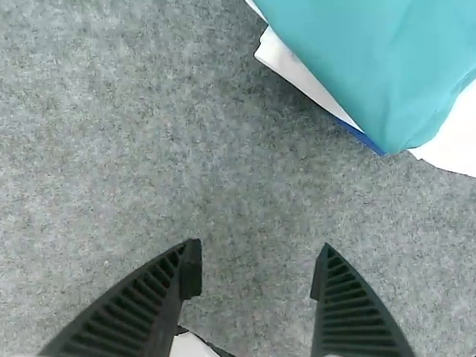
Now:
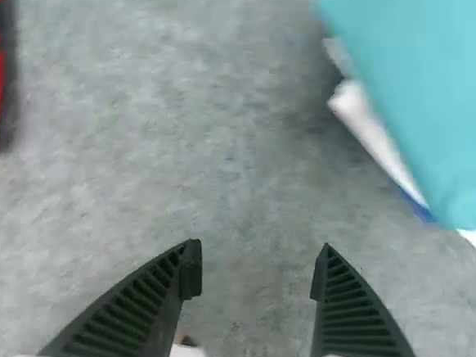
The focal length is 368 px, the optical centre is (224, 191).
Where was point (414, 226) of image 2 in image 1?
[372, 162]
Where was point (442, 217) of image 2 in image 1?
[382, 143]
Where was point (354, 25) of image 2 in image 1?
out of view
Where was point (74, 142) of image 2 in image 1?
[17, 158]
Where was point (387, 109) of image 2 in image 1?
[303, 49]
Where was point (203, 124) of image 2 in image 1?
[139, 111]
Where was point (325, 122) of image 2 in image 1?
[260, 80]
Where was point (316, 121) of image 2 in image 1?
[250, 82]
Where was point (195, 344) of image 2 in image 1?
[186, 329]
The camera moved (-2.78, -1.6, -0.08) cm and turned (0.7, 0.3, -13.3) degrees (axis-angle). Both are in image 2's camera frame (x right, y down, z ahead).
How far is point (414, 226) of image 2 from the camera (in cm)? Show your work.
Same point in image 1: (372, 162)
Lens distortion: small
Without the rotation = (372, 162) rotated by (-0.7, -0.3, 13.3) degrees = (372, 201)
Disparity in x = 372 - 414 = -42 px
Pixels from centre = 372 - 224 = 148 px
Depth = (focal length * move right - pixels from centre * move ahead) / disparity = (368 * (-2.78) - 148 * (-0.08)) / (-42) = (-1023.04 - (-11.84)) / (-42) = -1011.2 / (-42) = 24.1 cm
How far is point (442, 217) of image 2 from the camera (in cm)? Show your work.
Same point in image 1: (382, 143)
Lens distortion: small
Without the rotation = (382, 143) rotated by (-0.7, -0.3, 13.3) degrees = (386, 185)
Disparity in x = 386 - 442 = -56 px
Pixels from centre = 386 - 224 = 162 px
Depth = (focal length * move right - pixels from centre * move ahead) / disparity = (368 * (-2.78) - 162 * (-0.08)) / (-56) = (-1023.04 - (-12.96)) / (-56) = -1010.08 / (-56) = 18.0 cm
